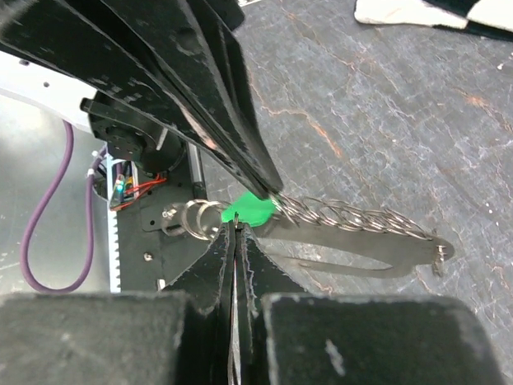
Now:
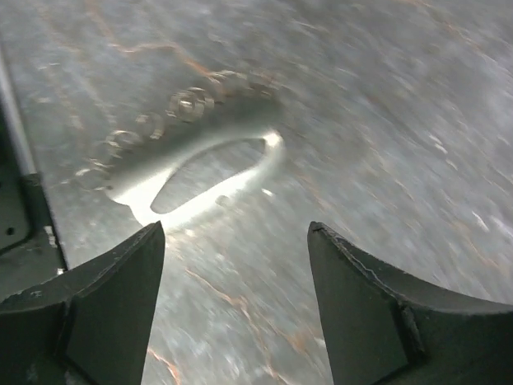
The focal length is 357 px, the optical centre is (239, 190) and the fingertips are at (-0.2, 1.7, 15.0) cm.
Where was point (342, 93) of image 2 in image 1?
[421, 162]
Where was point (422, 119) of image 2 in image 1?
[479, 189]
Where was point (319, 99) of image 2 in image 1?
[403, 164]
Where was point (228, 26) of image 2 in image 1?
[345, 106]
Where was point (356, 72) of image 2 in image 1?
[432, 149]
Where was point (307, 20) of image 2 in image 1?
[401, 108]
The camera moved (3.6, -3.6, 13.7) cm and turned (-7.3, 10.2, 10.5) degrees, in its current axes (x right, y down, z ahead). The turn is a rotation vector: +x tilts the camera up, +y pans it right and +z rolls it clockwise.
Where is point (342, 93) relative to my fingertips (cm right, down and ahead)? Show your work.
Same point in image 1: (421, 162)
Lens distortion: small
Without the rotation = (421, 162) rotated by (7.3, -10.2, -10.5) degrees = (339, 93)
Parallax in x = 339 − 342 = -3 px, too small to triangulate
Estimated depth ≈ 27.8 cm
Right of the camera = (x − centre x) × depth ÷ focal length = (342 − 239) × 27.8 ÷ 357 = 8.0 cm
Down from the camera = (y − centre y) × depth ÷ focal length = (93 − 190) × 27.8 ÷ 357 = -7.6 cm
Offset = (right, down, depth) − fingertips = (8.0, -7.6, 27.8) − (-0.2, 1.7, 15.0) = (8.2, -9.3, 12.8) cm
Is that point where the fingertips would close? no
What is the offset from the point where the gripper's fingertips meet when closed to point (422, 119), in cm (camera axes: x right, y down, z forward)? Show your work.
Same point in image 1: (479, 189)
Lens distortion: small, but the shift is too small to rely on once the turn is undone
Estimated depth ≈ 26.8 cm
Right of the camera = (x − centre x) × depth ÷ focal length = (422 − 239) × 26.8 ÷ 357 = 13.7 cm
Down from the camera = (y − centre y) × depth ÷ focal length = (119 − 190) × 26.8 ÷ 357 = -5.3 cm
Offset = (right, down, depth) − fingertips = (13.7, -5.3, 26.8) − (-0.2, 1.7, 15.0) = (13.9, -7.0, 11.8) cm
Is that point where the fingertips would close? no
